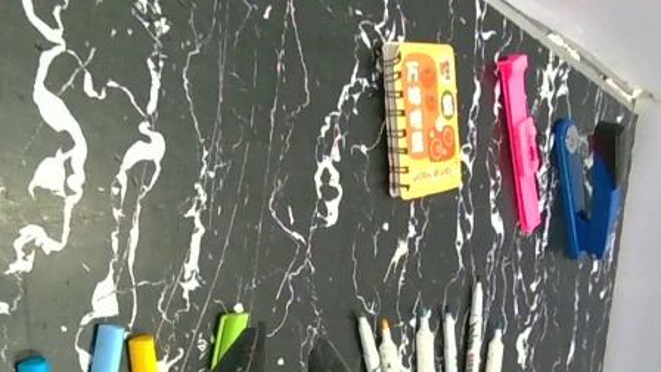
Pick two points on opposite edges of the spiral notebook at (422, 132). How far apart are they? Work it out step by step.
Real size: about 10.4 cm
Edge pixels: (417, 43), (426, 194)
Size in the image = sqrt((426 - 417)^2 + (194 - 43)^2) = 151 px
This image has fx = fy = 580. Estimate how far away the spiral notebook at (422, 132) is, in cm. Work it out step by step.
Depth = focal length * real size / size in the image = 580 * 10.4 / 151 = 39.9 cm
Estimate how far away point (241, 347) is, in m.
0.13
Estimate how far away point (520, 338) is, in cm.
56.9
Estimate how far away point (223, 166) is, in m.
0.31
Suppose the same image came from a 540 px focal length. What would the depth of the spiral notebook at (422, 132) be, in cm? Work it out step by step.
Depth = focal length * real size / size in the image = 540 * 10.4 / 151 = 37.2 cm
